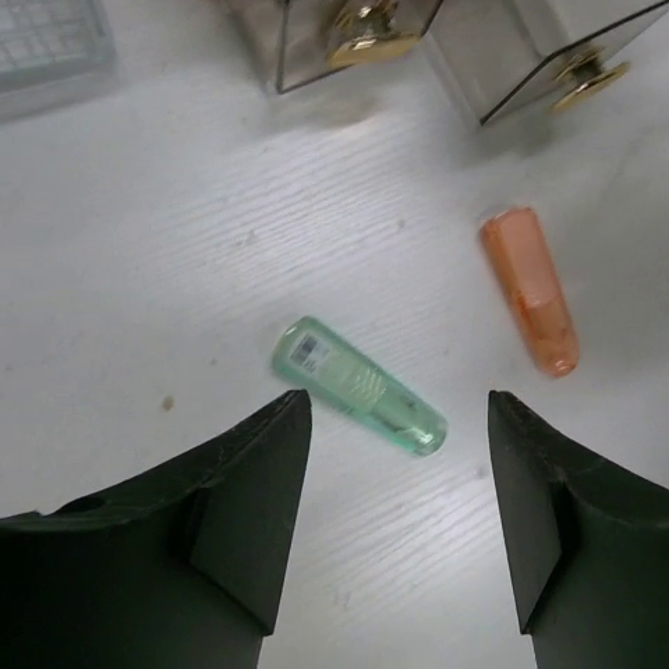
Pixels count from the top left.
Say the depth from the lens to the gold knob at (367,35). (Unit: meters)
0.208 meters.
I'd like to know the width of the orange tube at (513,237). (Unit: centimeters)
2.6 centimeters.
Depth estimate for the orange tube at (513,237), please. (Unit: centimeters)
26.0 centimeters.
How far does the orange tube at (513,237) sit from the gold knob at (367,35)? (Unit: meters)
0.107 meters.
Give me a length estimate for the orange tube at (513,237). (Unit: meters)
0.083 meters.
